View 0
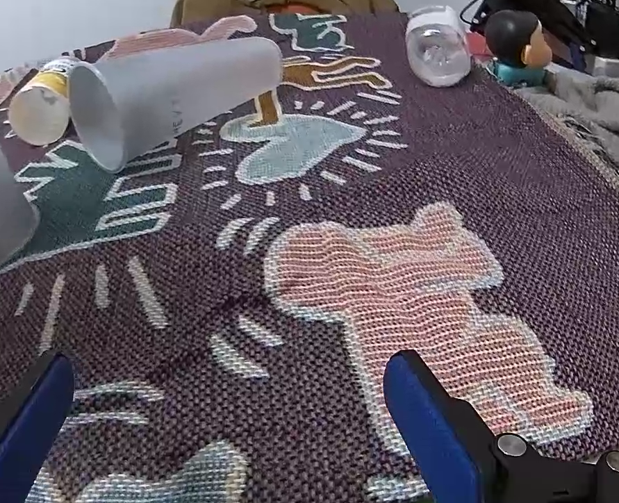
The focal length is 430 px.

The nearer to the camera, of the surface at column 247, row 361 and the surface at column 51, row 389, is the surface at column 51, row 389.
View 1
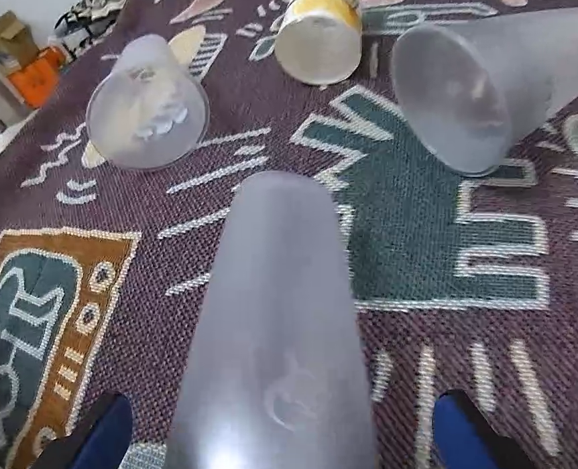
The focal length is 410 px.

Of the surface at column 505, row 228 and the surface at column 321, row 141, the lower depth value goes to the surface at column 505, row 228.
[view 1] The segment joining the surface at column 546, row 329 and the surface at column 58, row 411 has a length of 27.7 cm.
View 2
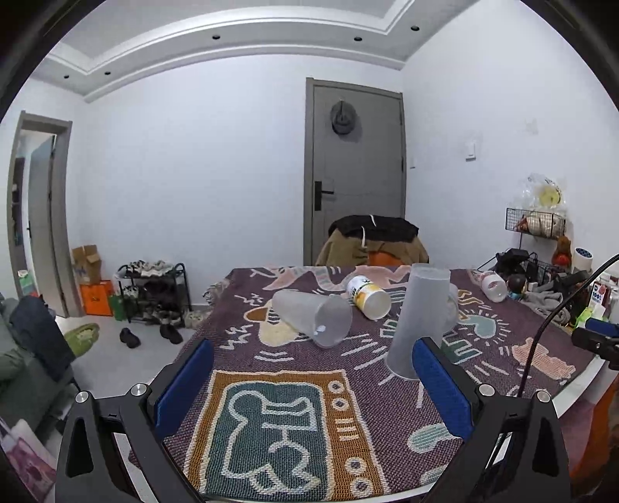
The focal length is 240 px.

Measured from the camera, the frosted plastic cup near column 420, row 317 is 27.3 cm away.
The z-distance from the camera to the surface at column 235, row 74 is 144.7 cm.
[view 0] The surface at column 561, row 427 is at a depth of 13.4 cm.
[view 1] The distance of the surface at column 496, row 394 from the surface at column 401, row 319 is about 5.8 cm.
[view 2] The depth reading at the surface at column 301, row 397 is 26.3 cm.
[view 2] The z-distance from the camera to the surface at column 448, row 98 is 108.9 cm.
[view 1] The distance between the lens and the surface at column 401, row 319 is 19.0 cm.
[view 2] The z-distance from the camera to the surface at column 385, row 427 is 21.1 cm.
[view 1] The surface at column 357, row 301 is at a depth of 20.2 cm.
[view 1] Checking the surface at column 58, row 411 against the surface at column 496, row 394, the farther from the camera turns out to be the surface at column 58, row 411.
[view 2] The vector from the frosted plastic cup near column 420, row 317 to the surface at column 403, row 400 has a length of 10.8 cm.
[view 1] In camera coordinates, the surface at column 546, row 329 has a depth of 16.4 cm.
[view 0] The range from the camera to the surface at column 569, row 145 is 26.3 cm.
